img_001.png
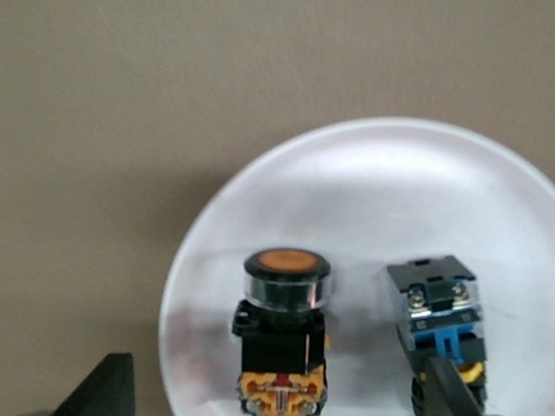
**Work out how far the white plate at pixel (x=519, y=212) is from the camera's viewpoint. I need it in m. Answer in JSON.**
{"result_m": 0.201}

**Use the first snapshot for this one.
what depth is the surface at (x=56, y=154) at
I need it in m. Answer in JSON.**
{"result_m": 0.217}

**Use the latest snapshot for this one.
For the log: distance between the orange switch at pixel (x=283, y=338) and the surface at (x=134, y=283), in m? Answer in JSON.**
{"result_m": 0.076}

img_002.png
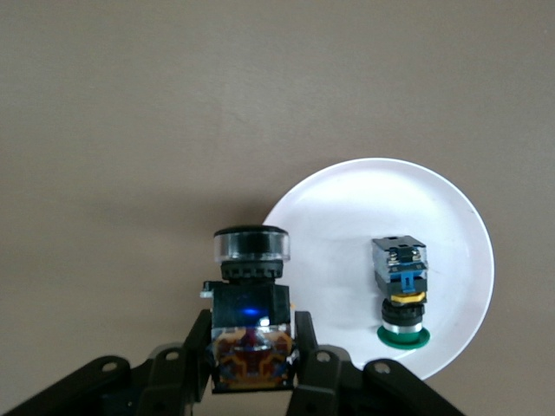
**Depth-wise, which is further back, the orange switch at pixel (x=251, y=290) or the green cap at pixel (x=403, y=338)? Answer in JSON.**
{"result": "green cap"}

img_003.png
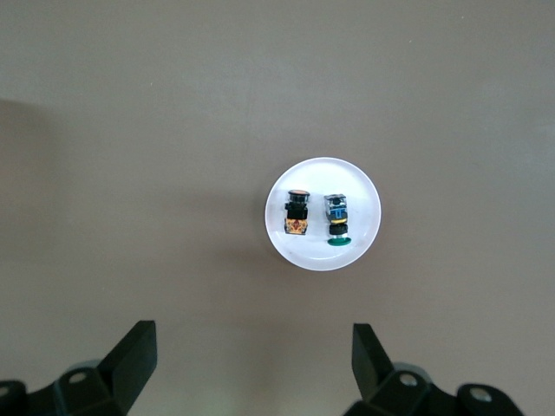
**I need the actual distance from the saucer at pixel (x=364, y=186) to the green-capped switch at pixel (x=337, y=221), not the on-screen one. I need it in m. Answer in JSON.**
{"result_m": 0.075}

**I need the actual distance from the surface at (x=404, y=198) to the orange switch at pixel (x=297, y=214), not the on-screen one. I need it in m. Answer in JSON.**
{"result_m": 0.184}

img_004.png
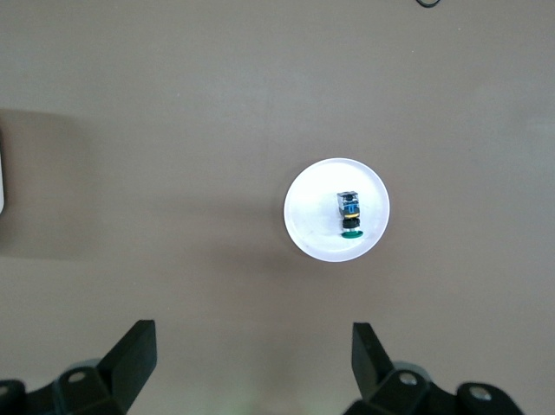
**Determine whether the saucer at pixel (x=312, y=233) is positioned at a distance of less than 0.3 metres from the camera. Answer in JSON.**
{"result": false}

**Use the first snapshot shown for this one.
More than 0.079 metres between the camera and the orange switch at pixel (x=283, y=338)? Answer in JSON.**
{"result": true}

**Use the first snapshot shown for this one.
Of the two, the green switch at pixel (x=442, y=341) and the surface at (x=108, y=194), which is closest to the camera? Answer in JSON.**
{"result": "green switch at pixel (x=442, y=341)"}

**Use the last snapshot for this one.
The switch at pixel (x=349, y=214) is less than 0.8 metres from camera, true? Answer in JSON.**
{"result": true}

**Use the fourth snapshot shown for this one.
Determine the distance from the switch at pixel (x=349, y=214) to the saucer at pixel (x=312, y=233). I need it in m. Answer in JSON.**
{"result_m": 0.078}

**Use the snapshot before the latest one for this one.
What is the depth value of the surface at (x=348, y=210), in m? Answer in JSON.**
{"result_m": 0.552}

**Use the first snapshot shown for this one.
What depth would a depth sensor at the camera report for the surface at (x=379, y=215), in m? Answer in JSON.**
{"result_m": 0.210}

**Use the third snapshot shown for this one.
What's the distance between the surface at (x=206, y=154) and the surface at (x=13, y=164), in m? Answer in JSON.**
{"result_m": 0.307}

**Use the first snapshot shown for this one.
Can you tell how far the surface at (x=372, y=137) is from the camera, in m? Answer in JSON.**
{"result_m": 0.198}

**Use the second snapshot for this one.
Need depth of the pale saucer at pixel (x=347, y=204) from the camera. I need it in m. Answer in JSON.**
{"result_m": 0.259}

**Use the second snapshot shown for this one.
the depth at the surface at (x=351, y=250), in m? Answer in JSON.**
{"result_m": 0.266}

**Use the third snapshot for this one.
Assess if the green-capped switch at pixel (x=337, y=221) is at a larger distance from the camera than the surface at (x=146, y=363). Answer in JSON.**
{"result": true}

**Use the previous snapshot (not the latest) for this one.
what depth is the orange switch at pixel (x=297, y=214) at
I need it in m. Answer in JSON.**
{"result_m": 0.519}

